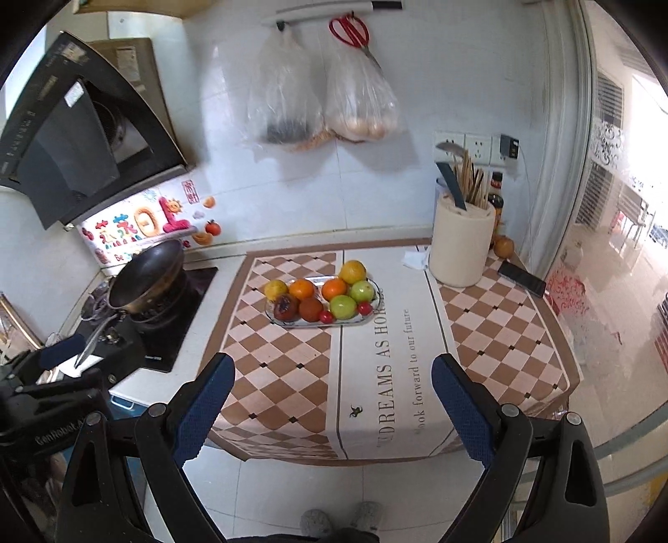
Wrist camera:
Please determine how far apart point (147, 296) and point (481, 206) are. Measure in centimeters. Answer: 87 cm.
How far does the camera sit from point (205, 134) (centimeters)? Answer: 57 cm.
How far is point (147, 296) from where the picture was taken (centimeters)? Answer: 55 cm.
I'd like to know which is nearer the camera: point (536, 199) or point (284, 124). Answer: Point (284, 124).
